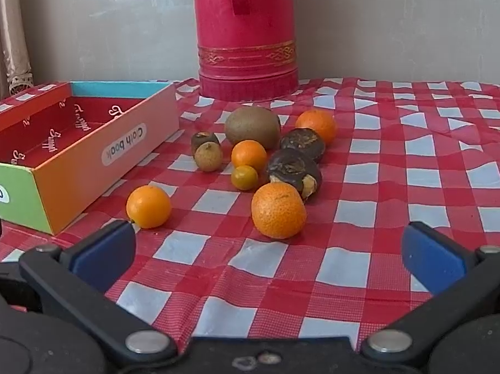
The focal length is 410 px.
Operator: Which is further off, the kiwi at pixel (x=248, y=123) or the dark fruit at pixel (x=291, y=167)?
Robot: kiwi
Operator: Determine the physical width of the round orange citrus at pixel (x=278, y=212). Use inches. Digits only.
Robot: 1.3
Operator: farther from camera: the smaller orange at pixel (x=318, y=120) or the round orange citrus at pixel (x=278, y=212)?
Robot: smaller orange
